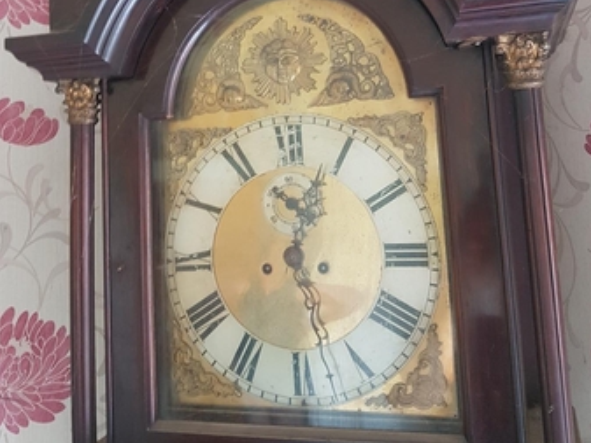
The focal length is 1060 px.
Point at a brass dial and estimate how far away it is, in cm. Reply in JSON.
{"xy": [321, 260], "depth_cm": 114.2}
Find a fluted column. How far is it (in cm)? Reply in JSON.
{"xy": [544, 270], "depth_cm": 105.2}
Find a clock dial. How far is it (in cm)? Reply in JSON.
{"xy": [306, 219], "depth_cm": 115.2}
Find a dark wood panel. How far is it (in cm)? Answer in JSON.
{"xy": [465, 240], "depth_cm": 108.9}
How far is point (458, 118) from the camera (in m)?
1.10
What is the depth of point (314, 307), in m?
1.14
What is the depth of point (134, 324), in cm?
118.7
